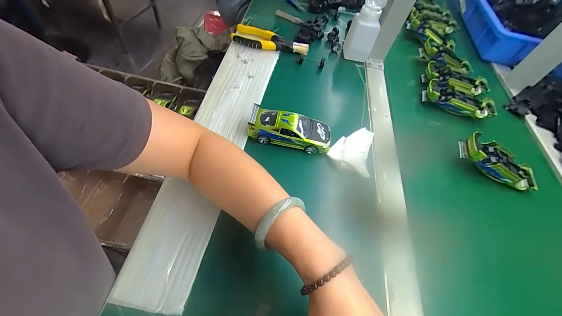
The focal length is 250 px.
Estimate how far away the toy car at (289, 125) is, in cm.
39.1
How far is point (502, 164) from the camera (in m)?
0.40
